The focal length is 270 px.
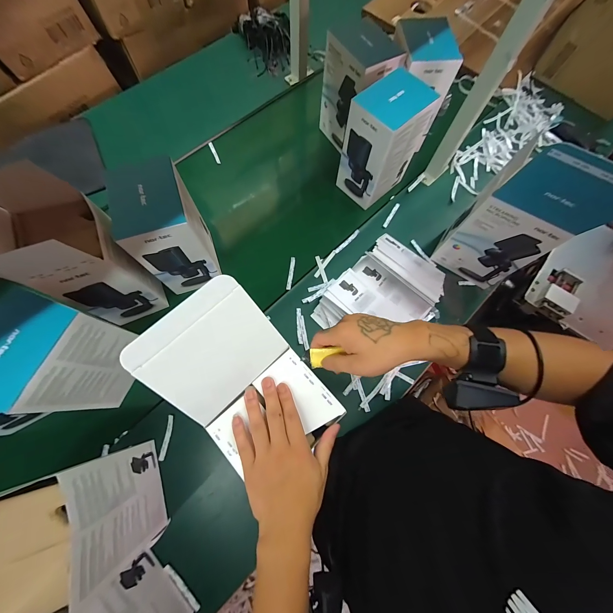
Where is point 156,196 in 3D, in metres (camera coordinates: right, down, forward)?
(-0.456, -0.336, 0.814)

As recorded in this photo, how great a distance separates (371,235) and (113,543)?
2.409ft

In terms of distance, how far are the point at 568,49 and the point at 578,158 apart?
2.831 ft

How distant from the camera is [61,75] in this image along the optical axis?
773 mm

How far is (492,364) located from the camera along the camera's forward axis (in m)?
0.288

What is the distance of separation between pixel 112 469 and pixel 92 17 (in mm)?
1120

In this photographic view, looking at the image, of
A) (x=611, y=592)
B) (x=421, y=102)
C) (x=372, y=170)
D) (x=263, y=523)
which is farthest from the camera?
(x=372, y=170)

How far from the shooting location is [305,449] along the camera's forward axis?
0.308m

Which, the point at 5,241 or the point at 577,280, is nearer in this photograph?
the point at 5,241

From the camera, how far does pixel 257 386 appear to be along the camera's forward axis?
0.355m

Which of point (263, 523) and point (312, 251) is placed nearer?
point (263, 523)

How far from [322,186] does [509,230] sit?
566mm

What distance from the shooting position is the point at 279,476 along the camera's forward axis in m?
0.289

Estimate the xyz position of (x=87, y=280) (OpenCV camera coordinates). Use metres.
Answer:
(-0.360, -0.042, 0.439)

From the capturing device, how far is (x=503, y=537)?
20.4cm

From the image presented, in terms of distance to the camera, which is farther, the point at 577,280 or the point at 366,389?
the point at 577,280

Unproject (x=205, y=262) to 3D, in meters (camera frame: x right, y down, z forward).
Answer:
(-0.210, -0.092, 0.556)

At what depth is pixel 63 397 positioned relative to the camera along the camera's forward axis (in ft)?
1.355

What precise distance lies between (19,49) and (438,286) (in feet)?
3.986

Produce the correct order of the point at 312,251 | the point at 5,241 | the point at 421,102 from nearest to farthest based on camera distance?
the point at 5,241, the point at 421,102, the point at 312,251

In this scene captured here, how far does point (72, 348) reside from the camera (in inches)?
15.71

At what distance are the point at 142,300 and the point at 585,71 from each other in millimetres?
1427

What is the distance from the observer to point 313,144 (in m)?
1.051
